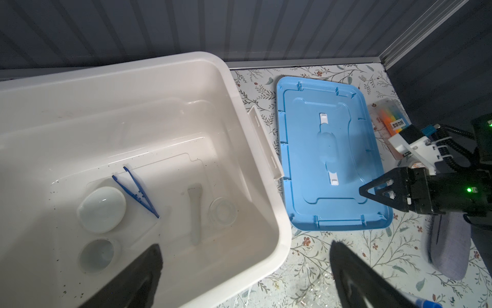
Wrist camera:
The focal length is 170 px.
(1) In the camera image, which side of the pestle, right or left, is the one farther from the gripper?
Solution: Left.
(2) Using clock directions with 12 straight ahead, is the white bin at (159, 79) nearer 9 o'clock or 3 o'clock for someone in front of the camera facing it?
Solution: 3 o'clock.
